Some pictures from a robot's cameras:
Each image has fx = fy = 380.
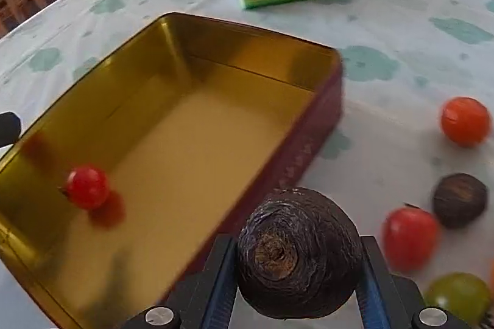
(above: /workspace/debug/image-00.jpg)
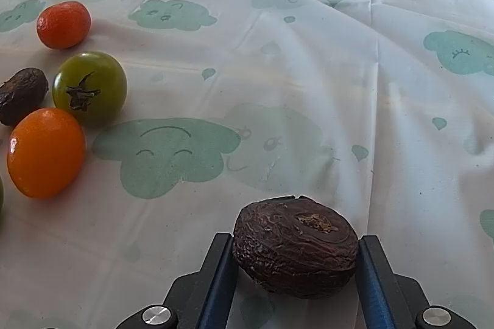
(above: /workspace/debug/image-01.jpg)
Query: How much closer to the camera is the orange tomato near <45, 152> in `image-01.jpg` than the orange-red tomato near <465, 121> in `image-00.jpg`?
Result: 4 inches
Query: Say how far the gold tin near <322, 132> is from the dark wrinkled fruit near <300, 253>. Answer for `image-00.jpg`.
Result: 6 inches
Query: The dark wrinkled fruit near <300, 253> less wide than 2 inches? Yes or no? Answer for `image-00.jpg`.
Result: Yes
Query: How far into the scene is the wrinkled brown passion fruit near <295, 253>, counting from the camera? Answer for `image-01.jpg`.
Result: 4 inches
